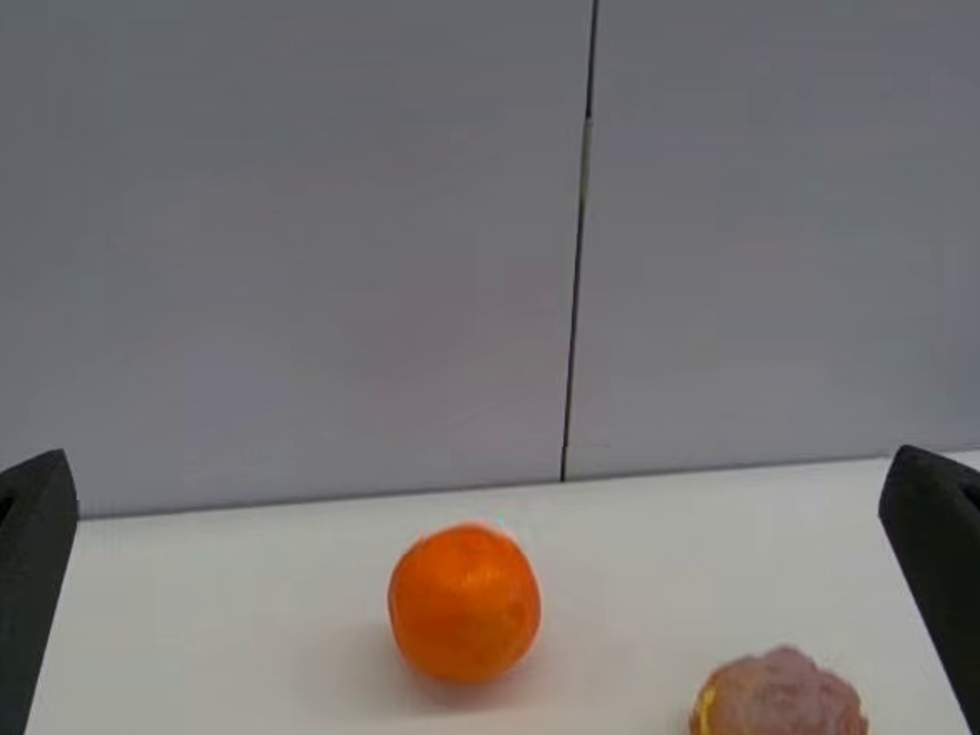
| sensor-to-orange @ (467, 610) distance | 20 inches |
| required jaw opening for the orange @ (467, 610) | 3 inches |
